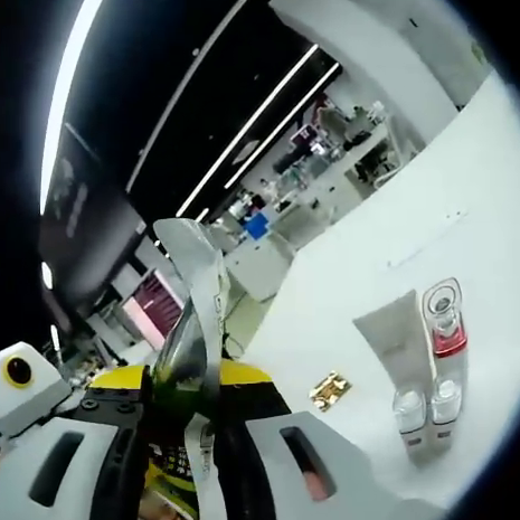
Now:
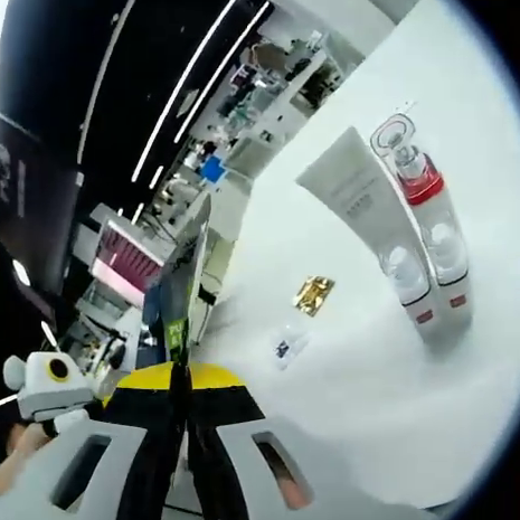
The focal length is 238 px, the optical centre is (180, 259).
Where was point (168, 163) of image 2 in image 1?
[213, 207]
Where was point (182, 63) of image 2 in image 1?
[249, 110]
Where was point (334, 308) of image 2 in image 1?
[345, 409]
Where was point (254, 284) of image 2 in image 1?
[276, 363]
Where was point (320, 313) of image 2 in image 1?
[331, 411]
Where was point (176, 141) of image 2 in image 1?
[226, 187]
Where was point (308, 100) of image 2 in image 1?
[360, 172]
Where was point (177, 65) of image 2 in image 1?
[243, 111]
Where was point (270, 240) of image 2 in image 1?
[301, 324]
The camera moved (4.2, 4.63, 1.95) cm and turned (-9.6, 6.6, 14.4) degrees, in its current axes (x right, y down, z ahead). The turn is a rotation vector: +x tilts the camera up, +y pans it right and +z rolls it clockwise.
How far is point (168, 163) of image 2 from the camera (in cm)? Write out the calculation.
In image 1: (213, 207)
Lens distortion: too large to triangulate
Depth by eye ≈ 601.9 cm
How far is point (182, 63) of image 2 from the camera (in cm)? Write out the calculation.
In image 1: (249, 110)
Lens distortion: too large to triangulate
Depth by eye ≈ 344.6 cm
